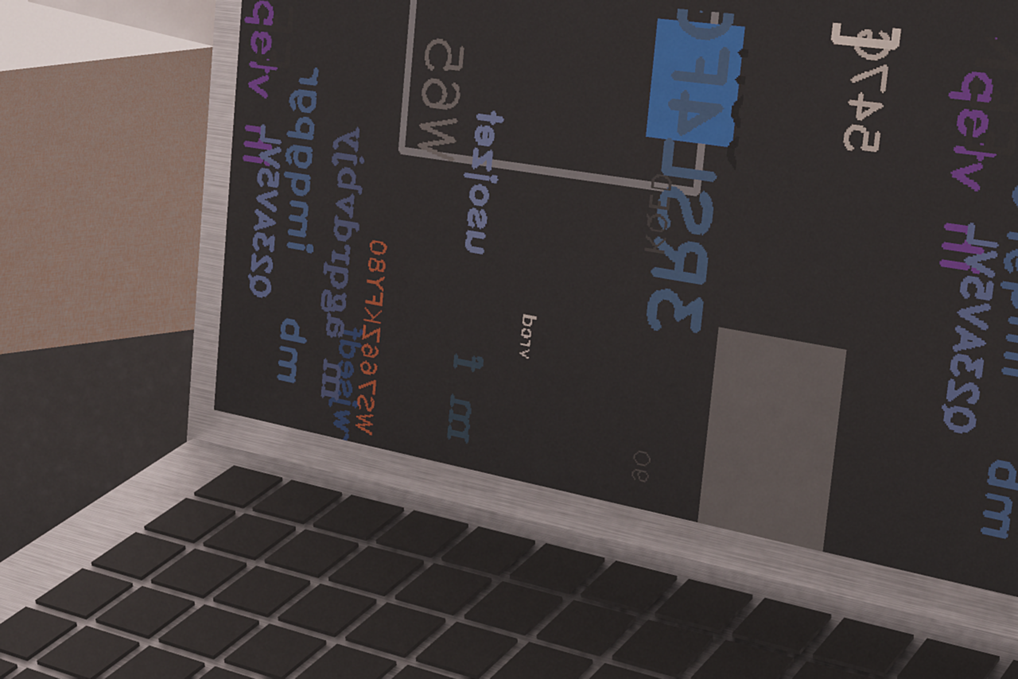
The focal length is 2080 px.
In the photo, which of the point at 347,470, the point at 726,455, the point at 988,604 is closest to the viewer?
the point at 988,604

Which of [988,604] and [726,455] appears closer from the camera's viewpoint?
[988,604]

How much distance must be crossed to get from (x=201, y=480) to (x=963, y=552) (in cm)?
19.8

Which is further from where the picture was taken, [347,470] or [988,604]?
[347,470]

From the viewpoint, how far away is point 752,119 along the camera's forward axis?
1.513ft

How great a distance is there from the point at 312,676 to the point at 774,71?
16.6 cm

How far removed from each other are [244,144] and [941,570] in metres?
0.211

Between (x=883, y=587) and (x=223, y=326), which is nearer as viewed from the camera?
(x=883, y=587)

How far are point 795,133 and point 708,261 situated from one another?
1.41 inches

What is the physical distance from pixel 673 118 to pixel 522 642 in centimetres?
12.2

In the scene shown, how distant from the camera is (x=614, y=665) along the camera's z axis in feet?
1.446

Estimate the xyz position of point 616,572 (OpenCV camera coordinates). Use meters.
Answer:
(0.025, 0.053, 0.475)

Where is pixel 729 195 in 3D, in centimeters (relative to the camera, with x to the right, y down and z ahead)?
(4.9, -3.2, 46.6)

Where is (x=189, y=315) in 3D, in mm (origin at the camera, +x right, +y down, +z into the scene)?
(-467, -35, 3043)

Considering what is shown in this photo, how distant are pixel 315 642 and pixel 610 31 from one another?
0.505ft

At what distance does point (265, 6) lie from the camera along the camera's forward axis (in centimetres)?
53.1

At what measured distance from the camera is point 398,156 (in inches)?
20.20

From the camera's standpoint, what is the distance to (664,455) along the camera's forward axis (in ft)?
1.578

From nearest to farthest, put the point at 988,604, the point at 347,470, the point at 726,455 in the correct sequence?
the point at 988,604 < the point at 726,455 < the point at 347,470

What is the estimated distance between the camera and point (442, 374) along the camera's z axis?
0.512 meters

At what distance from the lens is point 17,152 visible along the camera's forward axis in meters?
3.802

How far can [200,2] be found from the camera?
14.197 feet

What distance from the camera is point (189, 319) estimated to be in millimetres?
3029
